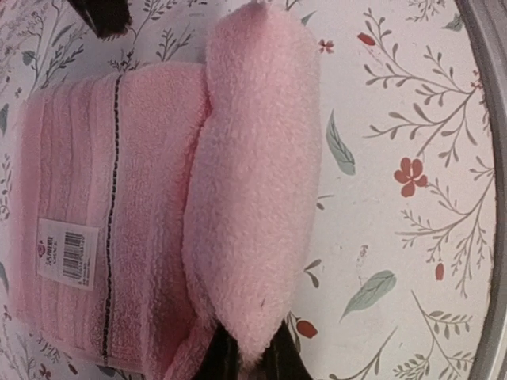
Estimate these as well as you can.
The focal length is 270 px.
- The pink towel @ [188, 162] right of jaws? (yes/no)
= No
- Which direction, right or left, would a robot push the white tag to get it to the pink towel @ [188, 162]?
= right
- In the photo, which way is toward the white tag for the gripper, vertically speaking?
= up
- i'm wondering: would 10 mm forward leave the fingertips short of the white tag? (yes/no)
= Yes
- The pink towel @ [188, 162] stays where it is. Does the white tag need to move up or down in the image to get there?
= up
